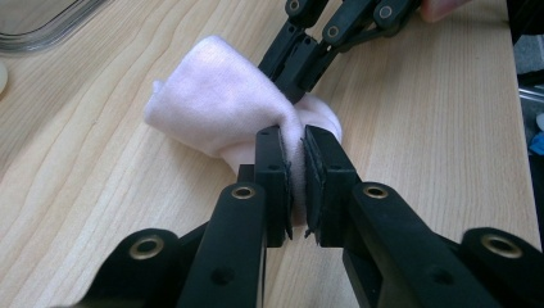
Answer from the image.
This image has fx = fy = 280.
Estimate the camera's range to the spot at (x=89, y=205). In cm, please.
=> 13.3 cm from the camera.
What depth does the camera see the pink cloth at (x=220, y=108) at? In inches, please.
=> I'd say 3.7 in.
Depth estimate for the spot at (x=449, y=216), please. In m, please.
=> I'd estimate 0.133 m.
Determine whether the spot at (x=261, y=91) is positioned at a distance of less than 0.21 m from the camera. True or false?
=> true
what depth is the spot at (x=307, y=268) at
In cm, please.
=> The spot at (x=307, y=268) sits about 12.1 cm away.
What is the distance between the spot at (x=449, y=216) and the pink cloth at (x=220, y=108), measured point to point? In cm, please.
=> Somewhere around 11.9 cm.
